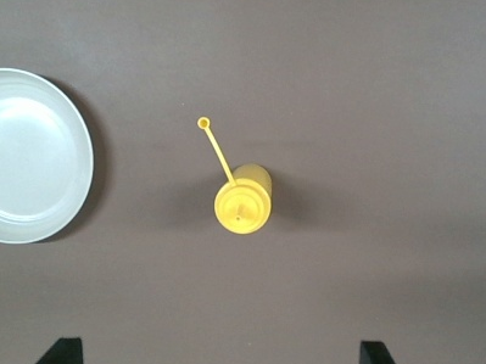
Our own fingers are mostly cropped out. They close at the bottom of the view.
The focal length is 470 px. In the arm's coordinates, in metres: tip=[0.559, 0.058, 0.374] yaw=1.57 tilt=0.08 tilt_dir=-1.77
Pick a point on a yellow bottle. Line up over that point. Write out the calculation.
Yellow bottle: pixel (244, 199)
Spot straight below the gripper: (263, 223)
Offset right in the picture ≈ -0.014 m
Offset up in the picture ≈ 0.021 m
Picture right, in the arm's axes = (cos(yaw), sin(yaw)) = (cos(1.57), sin(1.57)) = (0.001, 1.000)
Picture up, in the arm's axes = (-sin(yaw), cos(yaw)) = (-1.000, 0.001)
Move = offset right × picture right + offset up × picture up = -0.014 × (0.001, 1.000) + 0.021 × (-1.000, 0.001) = (-0.021, -0.014) m
Target = tip + move = (0.559, 0.058) + (-0.021, -0.014) = (0.538, 0.044) m
Distance to move = √((-0.021)² + (-0.014)²) = 0.025 m
Lined up before moving (within 0.02 m)? 0.025 ≥ 0.02, so no
